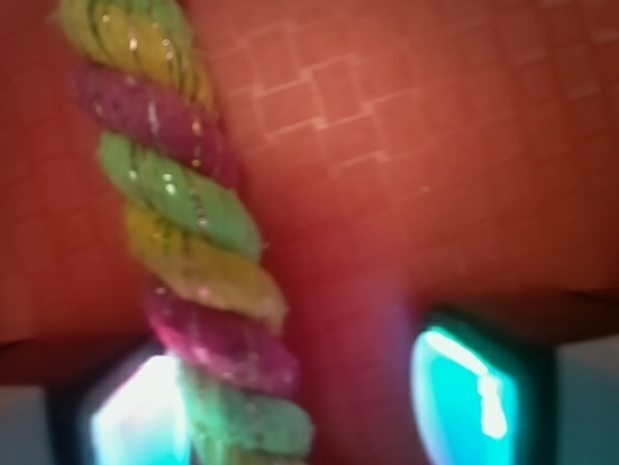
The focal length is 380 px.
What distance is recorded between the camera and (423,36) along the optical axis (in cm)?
6.7

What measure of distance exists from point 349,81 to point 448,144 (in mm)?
22

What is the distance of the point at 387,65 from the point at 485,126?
2.2 cm

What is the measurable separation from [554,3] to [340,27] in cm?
4.2

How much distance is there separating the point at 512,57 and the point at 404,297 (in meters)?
0.050

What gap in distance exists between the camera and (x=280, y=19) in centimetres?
6.7

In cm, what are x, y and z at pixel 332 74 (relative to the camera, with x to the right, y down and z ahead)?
(0.4, -2.9, 6.8)

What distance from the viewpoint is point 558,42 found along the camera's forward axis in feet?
0.222

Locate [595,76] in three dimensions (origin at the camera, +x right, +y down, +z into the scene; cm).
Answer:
(5.6, -3.0, 6.8)

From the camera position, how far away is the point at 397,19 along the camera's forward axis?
67 millimetres

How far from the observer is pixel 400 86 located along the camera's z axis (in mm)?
68

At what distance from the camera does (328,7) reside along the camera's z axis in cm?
6.7

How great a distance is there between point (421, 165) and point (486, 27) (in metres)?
0.029

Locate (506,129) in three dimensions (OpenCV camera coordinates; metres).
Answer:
(0.037, -0.019, 0.069)

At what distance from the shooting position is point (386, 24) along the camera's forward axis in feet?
0.220

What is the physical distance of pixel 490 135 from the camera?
0.069 m

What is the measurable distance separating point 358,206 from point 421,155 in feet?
0.049

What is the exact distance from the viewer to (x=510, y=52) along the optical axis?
68 millimetres
